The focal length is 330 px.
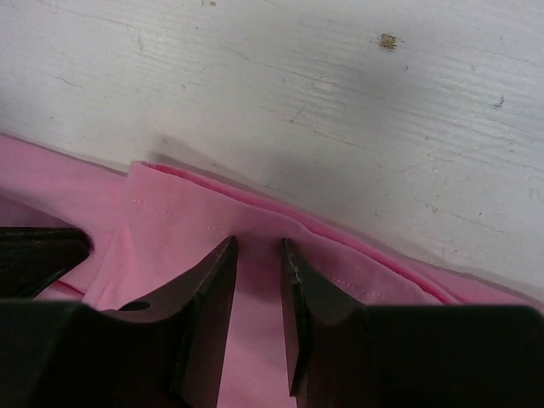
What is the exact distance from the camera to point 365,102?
0.415ft

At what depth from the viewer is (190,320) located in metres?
0.065

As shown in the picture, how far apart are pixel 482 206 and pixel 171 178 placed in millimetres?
127

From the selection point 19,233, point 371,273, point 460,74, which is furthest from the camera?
point 19,233

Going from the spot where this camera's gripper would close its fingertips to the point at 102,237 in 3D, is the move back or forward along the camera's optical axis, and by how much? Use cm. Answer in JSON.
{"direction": "forward", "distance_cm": 2.8}

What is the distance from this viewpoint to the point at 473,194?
0.126 meters

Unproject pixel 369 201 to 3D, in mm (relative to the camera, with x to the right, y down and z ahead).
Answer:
(40, -3, 138)

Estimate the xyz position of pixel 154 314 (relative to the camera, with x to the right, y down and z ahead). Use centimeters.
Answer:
(-2.3, 2.1, 6.6)

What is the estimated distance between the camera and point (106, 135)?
164 mm

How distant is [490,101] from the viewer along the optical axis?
0.115 meters

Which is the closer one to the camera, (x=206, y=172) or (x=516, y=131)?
(x=516, y=131)

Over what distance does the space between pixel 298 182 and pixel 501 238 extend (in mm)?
82

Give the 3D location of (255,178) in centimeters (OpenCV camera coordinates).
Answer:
(-0.8, -1.3, 14.9)

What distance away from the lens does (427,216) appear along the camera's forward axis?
13.3 cm

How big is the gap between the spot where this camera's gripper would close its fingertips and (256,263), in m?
0.008

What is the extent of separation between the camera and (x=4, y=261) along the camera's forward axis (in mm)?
155

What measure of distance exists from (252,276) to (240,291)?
11 mm

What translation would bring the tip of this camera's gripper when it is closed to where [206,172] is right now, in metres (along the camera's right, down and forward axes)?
(-0.024, -0.033, 0.005)

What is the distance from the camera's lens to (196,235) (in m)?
0.154

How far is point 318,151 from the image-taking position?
13.7cm

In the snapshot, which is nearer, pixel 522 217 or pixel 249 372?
pixel 522 217

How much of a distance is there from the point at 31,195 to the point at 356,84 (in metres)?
0.175

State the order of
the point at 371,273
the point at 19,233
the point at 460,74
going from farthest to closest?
the point at 19,233 > the point at 371,273 > the point at 460,74

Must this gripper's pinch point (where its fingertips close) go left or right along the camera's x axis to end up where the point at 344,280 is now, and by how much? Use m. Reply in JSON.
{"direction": "right", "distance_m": 0.037}

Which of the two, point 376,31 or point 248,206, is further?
point 248,206

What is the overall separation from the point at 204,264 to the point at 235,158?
0.057m

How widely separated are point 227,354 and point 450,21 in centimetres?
17.3
